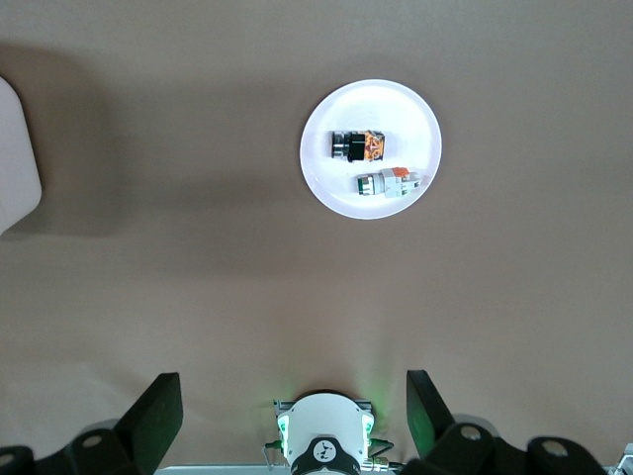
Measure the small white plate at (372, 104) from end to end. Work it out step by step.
True size ≈ 18.4 cm
Endpoints: (301, 149), (440, 149)
Apparent size = 440 − 301 = 139 px
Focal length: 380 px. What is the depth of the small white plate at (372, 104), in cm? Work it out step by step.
Depth = focal length × true size / apparent size = 380 × 18.4 / 139 = 50.3 cm
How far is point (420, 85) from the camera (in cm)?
47.8
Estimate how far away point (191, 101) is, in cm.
48.9
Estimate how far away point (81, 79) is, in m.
0.48
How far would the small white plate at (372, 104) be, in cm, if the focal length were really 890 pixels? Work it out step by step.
Depth = focal length × true size / apparent size = 890 × 18.4 / 139 = 117.8 cm
